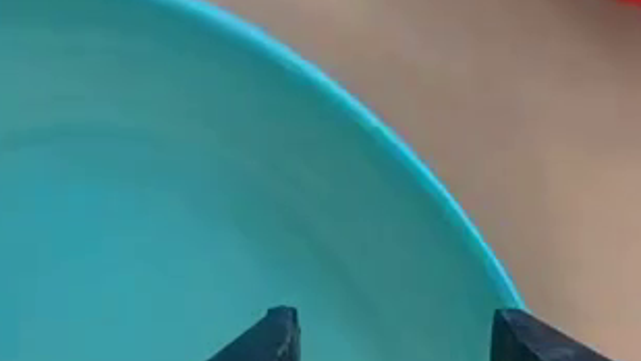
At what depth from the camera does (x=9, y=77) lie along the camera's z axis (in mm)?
169

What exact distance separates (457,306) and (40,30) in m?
0.116

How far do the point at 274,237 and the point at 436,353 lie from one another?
4.9 centimetres

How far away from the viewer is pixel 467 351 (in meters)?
0.160

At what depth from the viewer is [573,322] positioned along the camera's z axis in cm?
15.6

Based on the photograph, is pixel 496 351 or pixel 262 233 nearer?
pixel 496 351

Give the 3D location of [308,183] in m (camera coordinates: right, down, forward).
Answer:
(-0.003, 0.001, 0.160)

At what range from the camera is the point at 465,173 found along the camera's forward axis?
0.509 feet

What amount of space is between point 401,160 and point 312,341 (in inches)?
2.10

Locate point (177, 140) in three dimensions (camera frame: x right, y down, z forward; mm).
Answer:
(-34, -9, 165)

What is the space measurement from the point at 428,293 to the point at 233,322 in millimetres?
52

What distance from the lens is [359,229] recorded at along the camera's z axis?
0.160m

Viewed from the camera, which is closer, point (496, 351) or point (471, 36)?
point (496, 351)

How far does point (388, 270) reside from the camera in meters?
0.160

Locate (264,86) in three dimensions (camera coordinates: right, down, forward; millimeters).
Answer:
(-12, -21, 154)

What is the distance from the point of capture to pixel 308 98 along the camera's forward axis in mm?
152

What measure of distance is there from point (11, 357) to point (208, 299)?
0.214 ft

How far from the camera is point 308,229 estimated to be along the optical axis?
164 millimetres

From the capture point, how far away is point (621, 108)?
143 millimetres
